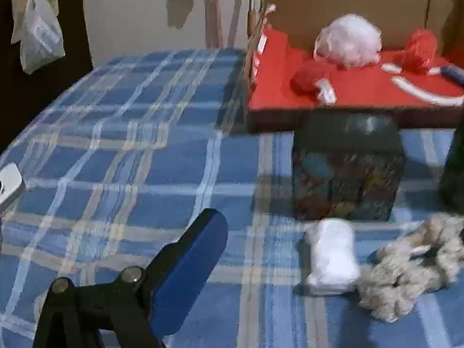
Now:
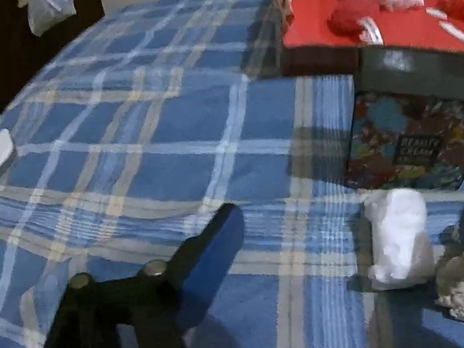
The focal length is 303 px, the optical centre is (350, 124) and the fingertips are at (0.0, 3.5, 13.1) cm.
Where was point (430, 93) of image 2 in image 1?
[349, 148]
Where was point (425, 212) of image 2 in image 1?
[353, 238]
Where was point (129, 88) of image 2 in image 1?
[123, 138]
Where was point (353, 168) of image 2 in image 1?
[299, 205]
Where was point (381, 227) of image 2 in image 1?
[316, 247]
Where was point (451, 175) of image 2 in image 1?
[379, 210]
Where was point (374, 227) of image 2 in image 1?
[311, 248]
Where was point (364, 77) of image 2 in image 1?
[299, 138]
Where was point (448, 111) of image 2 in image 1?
[362, 161]
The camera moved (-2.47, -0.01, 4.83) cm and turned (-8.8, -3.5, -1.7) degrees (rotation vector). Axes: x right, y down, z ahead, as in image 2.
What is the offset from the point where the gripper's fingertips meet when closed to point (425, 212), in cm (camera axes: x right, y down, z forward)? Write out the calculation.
In image 1: (353, 238)
Lens distortion: small
Without the rotation = (353, 238) rotated by (8.8, 3.5, 1.7) degrees = (368, 188)
Disparity in x = 368 - 425 = -57 px
Pixels from centre = 368 - 350 = 18 px
Depth = (focal length · move right - pixels from centre · move ahead) / disparity = (303 · (-2.47) - 18 · 4.83) / (-57) = (-748.41 - 86.94) / (-57) = -835.35 / (-57) = 14.7 cm
Right of the camera ≈ 3.8 cm
Down from the camera ≈ 4.5 cm
From the fingertips = (right, down, depth) - fingertips = (3.8, 4.5, 14.7) - (0.0, 3.5, 13.1) = (3.8, 1.0, 1.6) cm
Would the fingertips close on that exact spot? maybe
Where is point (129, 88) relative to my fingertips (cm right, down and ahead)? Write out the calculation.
In image 1: (123, 138)
Lens distortion: too large to triangulate
Estimated depth ≈ 20.8 cm
Right of the camera ≈ -19.0 cm
Down from the camera ≈ -3.1 cm
From the fingertips = (right, down, depth) - fingertips = (-19.0, -3.1, 20.8) - (0.0, 3.5, 13.1) = (-19.0, -6.6, 7.7) cm
Would the fingertips close on that exact spot? no
